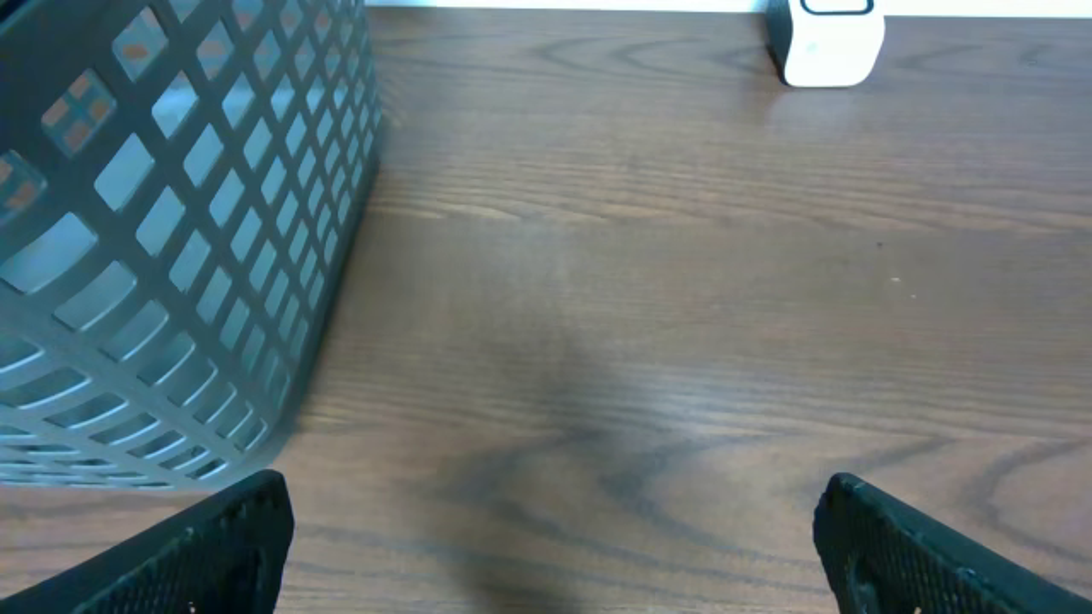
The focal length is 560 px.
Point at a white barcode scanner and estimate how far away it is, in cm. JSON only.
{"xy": [824, 31], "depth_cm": 51.0}
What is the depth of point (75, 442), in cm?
20.4
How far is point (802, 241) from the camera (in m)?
0.440
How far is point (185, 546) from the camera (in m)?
0.073
